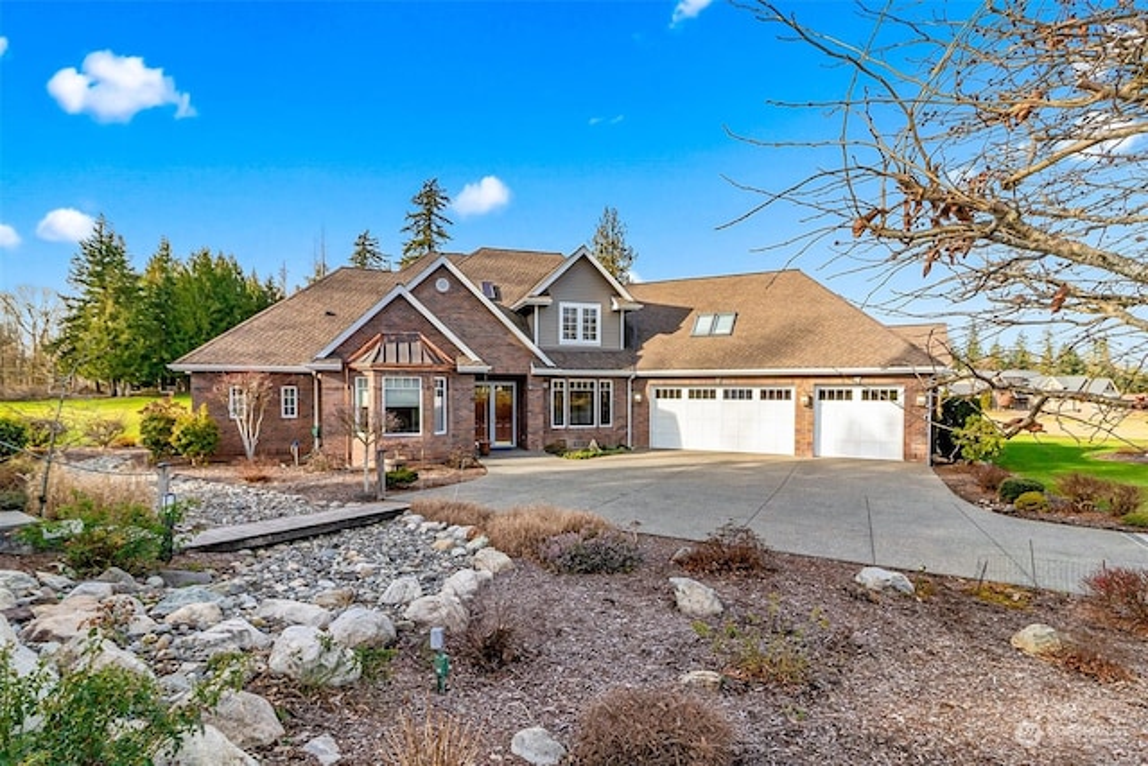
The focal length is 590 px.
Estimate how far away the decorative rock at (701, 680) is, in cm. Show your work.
Endpoints: (679, 677), (722, 680)
Actual span ~ 30.7 cm
Apparent span = sqrt((722 - 679)**2 + (680 - 677)**2) = 43 px
Depth = focal length * actual span / apparent span = 590 * 30.7 / 43 = 421.2 cm
